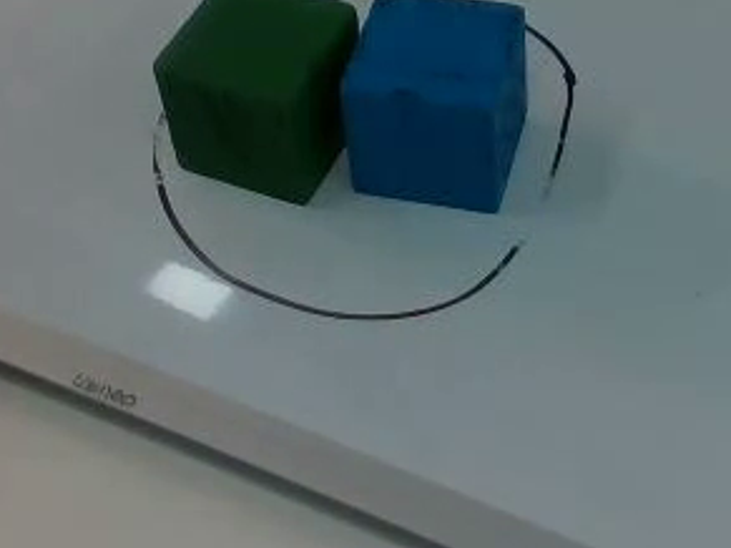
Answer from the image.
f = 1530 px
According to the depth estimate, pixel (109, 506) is 0.449 m from the camera.
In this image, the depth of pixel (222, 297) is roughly 0.494 m.
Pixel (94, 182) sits 0.533 m from the camera.
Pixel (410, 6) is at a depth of 0.496 m.
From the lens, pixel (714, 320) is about 0.470 m away.
